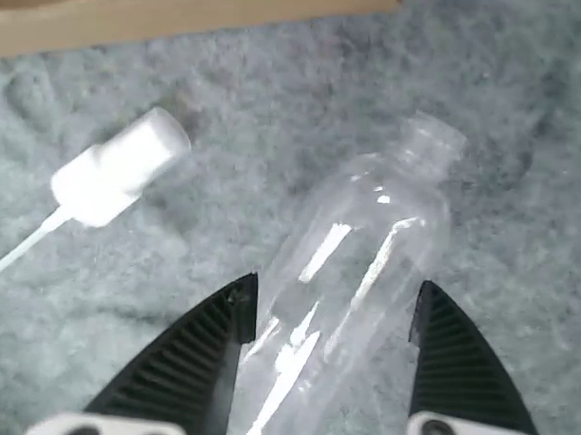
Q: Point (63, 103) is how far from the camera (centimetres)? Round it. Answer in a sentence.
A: It's roughly 16 cm from the lens.
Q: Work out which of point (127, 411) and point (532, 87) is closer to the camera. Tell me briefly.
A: Point (127, 411).
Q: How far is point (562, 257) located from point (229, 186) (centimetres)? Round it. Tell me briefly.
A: Somewhere around 12 cm.
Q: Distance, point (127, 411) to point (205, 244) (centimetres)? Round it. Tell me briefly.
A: Approximately 9 cm.
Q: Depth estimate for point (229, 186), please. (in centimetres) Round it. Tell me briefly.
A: 16 cm or so.
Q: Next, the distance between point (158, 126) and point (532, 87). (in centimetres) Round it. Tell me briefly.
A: Close to 12 cm.
